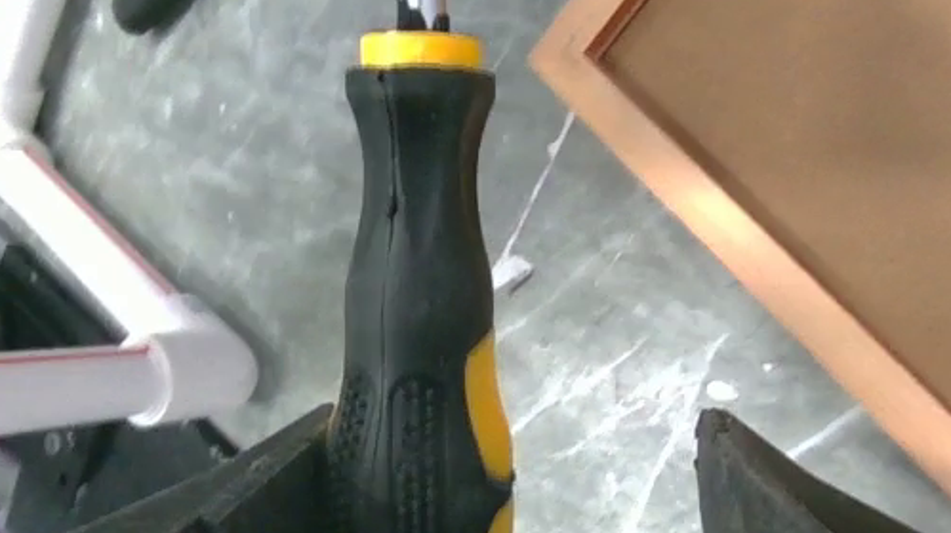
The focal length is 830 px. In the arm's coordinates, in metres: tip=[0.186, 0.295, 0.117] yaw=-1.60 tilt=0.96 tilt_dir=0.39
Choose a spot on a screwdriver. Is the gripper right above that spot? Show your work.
Screwdriver: pixel (424, 364)
Going straight down, the gripper lands at: (522, 425)
Offset right in the picture ≈ 0.007 m, after correcting for the viewing angle (in raw pixels, the point is left of the landing spot)
Offset up in the picture ≈ 0.014 m
Picture right, in the arm's axes = (cos(yaw), sin(yaw)) = (cos(-1.60), sin(-1.60)) = (-0.029, -1.000)
Picture up, in the arm's axes = (-sin(yaw), cos(yaw)) = (1.000, -0.029)
Move = offset right × picture right + offset up × picture up = 0.007 × (-0.029, -1.000) + 0.014 × (1.000, -0.029) = (0.014, -0.007) m
Goal = tip + move = (0.186, 0.295) + (0.014, -0.007) = (0.200, 0.288) m
Length of the move = √(0.014² + (-0.007)²) = 0.016 m
Lined up (within 0.02 m)? 0.016 < 0.02, so yes
